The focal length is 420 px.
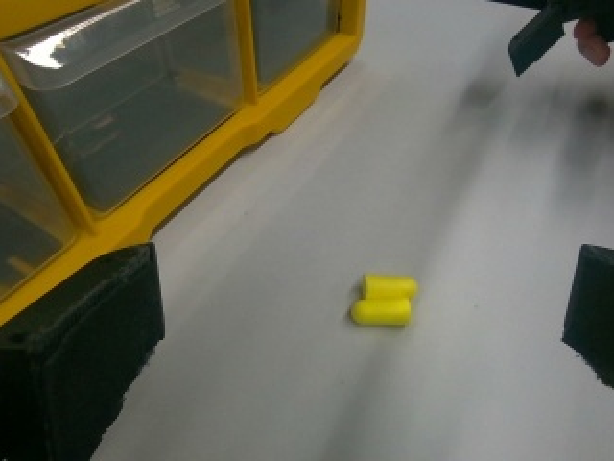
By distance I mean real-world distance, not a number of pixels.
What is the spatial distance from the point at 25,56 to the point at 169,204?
0.10 meters

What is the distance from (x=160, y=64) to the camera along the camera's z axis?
7.21 inches

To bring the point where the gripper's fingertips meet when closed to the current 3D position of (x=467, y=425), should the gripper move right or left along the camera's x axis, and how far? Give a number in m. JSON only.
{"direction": "right", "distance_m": 0.047}

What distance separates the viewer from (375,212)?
23.2cm

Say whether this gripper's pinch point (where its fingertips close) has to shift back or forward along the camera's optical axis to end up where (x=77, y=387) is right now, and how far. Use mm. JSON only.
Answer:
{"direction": "back", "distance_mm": 50}

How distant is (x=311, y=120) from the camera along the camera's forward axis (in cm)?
29.0

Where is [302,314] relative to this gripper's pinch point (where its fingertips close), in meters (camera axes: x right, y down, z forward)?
(-0.017, 0.030, 0.077)

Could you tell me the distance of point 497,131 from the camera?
0.936 feet

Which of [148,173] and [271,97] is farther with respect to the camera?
[271,97]

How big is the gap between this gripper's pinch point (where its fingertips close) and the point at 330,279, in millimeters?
91

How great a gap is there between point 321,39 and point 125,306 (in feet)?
0.92

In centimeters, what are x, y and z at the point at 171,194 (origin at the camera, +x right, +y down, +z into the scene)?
(-6.7, -1.8, 21.1)

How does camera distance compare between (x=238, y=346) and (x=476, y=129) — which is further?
(x=476, y=129)

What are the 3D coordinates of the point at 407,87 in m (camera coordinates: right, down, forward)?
(0.079, -0.112, 0.321)

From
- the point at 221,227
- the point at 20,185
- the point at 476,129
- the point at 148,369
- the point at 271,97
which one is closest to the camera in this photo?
the point at 20,185

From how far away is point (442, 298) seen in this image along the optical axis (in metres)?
0.20

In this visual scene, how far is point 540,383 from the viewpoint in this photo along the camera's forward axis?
0.554ft

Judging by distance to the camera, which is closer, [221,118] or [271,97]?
[221,118]

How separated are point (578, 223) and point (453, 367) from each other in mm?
124

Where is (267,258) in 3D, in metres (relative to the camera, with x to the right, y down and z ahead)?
(-0.019, 0.014, 0.210)

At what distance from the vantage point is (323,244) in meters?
0.22

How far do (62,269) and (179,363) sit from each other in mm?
61

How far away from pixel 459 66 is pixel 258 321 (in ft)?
0.93

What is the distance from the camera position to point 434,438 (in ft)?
0.51

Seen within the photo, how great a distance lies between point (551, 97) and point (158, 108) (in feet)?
0.95

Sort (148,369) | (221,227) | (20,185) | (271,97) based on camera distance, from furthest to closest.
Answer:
(271,97), (221,227), (148,369), (20,185)

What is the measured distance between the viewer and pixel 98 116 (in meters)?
0.17
